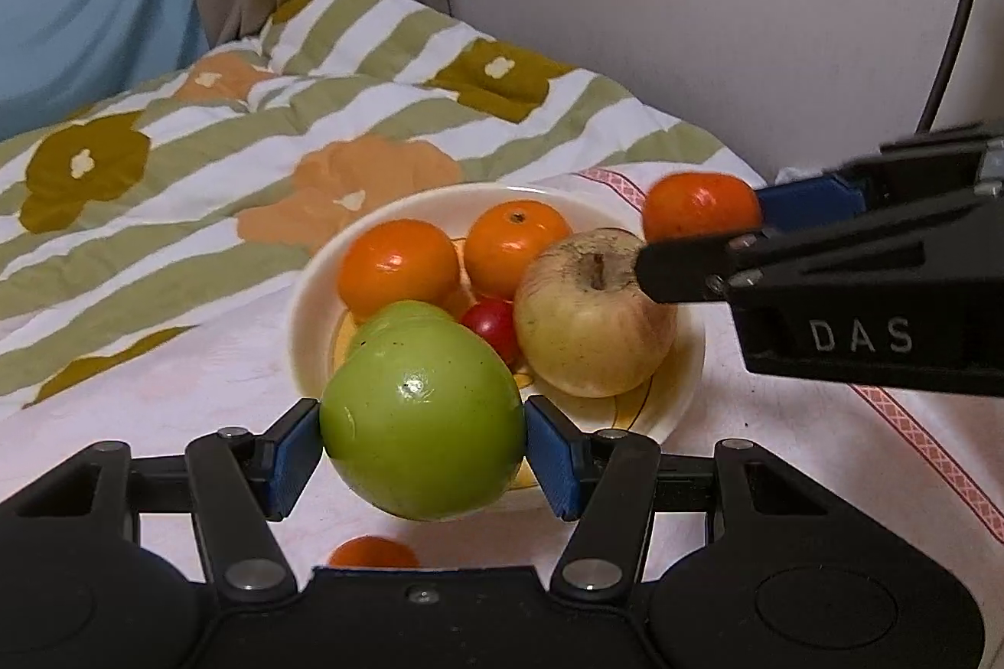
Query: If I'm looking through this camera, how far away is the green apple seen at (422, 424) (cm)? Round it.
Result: 13
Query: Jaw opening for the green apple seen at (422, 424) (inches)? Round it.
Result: 2
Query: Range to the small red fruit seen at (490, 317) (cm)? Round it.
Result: 26
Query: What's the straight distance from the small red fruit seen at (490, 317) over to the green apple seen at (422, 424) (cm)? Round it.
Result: 14
